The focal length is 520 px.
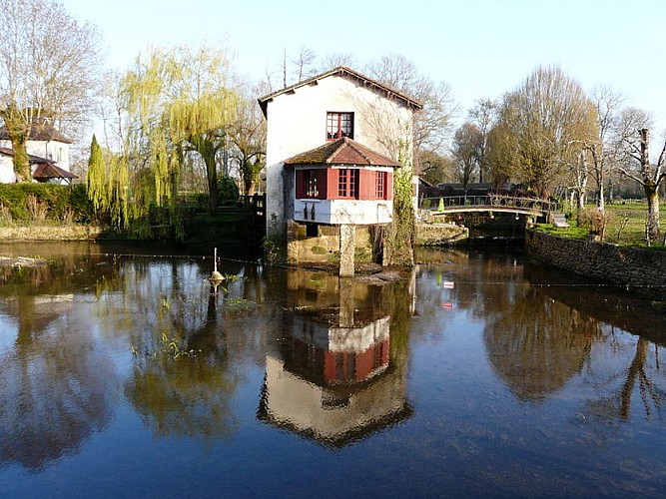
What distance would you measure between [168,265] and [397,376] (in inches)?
699

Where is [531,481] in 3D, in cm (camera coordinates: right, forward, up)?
(307, 809, -359)

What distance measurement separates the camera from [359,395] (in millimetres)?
11203

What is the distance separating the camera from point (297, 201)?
2498 centimetres

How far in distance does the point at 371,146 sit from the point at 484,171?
4142cm

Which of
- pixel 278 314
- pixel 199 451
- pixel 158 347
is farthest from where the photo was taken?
pixel 278 314

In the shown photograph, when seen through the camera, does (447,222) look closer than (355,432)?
No

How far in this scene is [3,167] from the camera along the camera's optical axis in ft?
145

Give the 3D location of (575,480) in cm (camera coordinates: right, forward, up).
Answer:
(378, 816, -360)

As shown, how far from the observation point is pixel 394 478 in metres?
8.09

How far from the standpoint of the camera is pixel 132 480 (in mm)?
7895

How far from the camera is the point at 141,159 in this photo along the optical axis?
3206 cm

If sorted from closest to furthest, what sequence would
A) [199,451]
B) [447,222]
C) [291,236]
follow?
[199,451], [291,236], [447,222]

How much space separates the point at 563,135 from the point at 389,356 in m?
35.7

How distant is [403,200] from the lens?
1036 inches

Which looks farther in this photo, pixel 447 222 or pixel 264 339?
pixel 447 222

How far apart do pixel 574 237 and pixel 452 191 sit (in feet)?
106

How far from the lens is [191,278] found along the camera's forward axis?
23.2m

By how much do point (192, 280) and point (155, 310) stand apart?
5.16 m

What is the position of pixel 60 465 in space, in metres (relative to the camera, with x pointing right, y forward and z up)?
(-4.31, 8.27, -3.42)

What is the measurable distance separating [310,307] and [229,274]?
23.4 ft

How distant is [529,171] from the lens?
43.8 meters

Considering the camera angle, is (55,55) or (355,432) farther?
(55,55)
